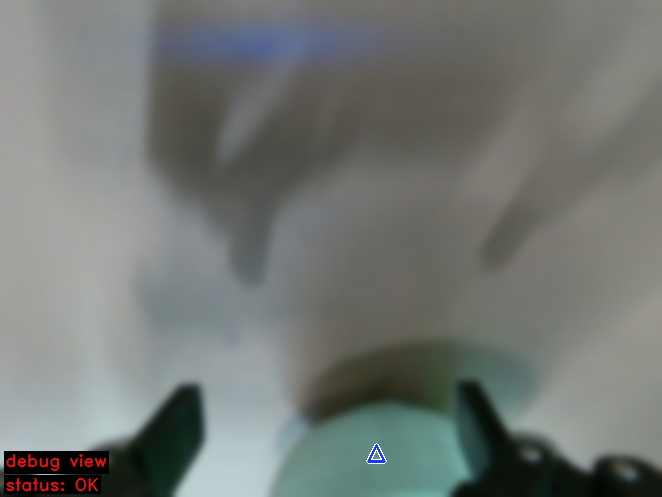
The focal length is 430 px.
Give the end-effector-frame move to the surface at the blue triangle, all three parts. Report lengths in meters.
You'd move 0.018 m right, 0.040 m down and 0.020 m forward.

